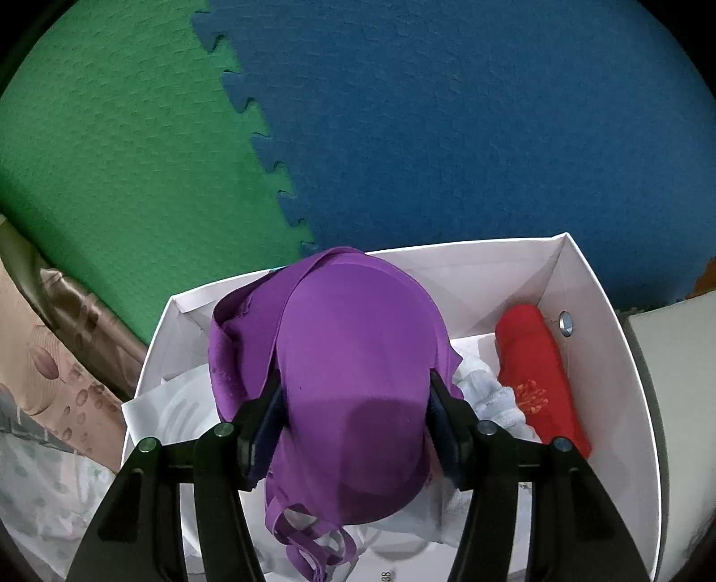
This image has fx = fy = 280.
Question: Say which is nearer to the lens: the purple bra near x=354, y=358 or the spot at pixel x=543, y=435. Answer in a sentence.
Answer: Pretty sure it's the purple bra near x=354, y=358.

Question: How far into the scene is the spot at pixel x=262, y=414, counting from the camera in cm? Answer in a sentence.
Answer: It's roughly 8.2 cm from the lens.

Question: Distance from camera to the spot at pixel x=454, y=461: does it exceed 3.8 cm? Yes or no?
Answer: Yes.

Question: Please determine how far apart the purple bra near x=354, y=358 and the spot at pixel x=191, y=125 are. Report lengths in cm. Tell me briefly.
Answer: 27.5 cm or so.

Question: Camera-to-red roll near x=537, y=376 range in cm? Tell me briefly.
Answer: Looks like 14.0 cm.

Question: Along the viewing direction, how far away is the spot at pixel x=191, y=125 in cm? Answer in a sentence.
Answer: It's roughly 19.5 cm from the lens.

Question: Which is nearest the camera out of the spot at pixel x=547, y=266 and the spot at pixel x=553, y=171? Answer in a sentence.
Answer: Pretty sure it's the spot at pixel x=547, y=266.

